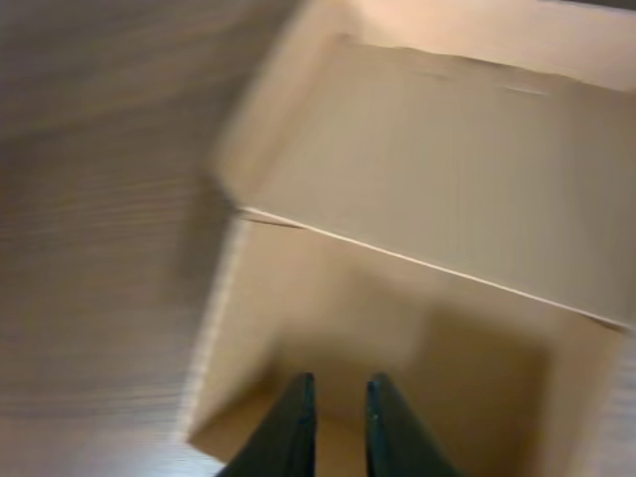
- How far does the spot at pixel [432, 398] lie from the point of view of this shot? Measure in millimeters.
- Roughly 290 mm.
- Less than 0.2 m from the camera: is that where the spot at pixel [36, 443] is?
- No.
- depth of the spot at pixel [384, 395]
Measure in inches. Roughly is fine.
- Roughly 3 in.
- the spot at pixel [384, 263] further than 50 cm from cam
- No.
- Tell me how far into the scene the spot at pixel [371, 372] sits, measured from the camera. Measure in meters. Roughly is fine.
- Roughly 0.30 m.
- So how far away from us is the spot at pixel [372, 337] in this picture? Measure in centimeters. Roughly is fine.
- Roughly 30 cm.
